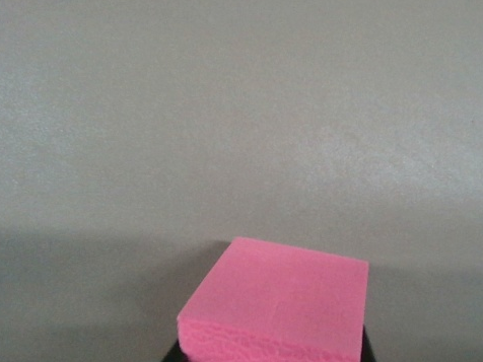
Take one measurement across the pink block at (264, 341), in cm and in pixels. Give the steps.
Physical span ≈ 5.9 cm
Edges: (180, 341), (360, 341)
Apparent span = 360 - 180 = 180 px
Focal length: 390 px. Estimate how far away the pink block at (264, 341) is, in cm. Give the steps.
Depth = focal length · physical span / apparent span = 390 · 5.9 / 180 = 12.8 cm
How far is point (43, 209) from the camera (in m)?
0.181
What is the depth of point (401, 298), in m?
0.213
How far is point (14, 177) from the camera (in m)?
0.179
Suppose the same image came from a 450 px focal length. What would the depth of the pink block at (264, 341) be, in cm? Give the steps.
Depth = focal length · physical span / apparent span = 450 · 5.9 / 180 = 14.8 cm
